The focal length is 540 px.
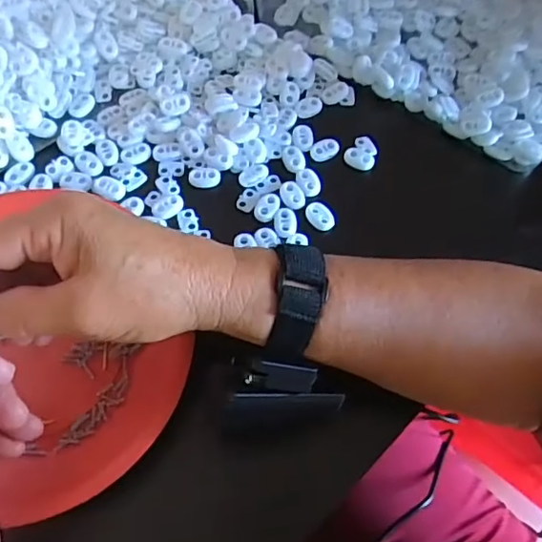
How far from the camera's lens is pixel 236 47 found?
1.388 ft

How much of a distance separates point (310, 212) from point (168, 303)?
164 millimetres

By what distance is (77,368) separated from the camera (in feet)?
1.078

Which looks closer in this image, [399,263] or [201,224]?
[399,263]

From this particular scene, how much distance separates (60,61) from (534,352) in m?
0.377

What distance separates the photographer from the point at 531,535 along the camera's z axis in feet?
1.400

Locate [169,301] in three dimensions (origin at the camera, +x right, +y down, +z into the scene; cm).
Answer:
(-4.6, 1.4, 24.5)

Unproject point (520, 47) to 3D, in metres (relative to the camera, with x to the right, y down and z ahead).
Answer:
(0.201, -0.180, 0.435)

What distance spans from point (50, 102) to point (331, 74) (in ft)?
0.703

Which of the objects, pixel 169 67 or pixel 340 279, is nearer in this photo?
pixel 340 279

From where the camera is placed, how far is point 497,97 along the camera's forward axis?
412 mm

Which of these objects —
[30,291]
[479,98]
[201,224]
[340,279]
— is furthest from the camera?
[479,98]

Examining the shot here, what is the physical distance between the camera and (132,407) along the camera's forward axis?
1.031 feet

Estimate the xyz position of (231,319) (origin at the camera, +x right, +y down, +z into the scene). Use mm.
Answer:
(-19, 23, 260)

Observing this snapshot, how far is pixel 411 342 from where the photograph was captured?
10.80 inches

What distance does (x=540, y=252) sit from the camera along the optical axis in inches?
14.96

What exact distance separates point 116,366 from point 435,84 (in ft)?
1.044

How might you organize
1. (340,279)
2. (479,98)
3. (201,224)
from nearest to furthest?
(340,279), (201,224), (479,98)

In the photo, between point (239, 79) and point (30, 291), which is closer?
point (30, 291)

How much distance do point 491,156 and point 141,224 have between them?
0.278 meters

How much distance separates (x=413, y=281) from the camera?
28.1 centimetres

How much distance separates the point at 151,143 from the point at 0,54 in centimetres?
12.4

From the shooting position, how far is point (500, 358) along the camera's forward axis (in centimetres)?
27.6
